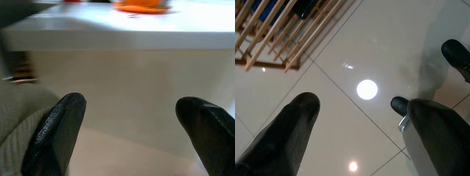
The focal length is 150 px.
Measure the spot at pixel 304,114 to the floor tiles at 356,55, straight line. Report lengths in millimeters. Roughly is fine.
625
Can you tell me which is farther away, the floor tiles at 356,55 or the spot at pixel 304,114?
floor tiles at 356,55
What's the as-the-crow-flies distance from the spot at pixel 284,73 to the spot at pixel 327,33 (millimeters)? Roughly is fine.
300
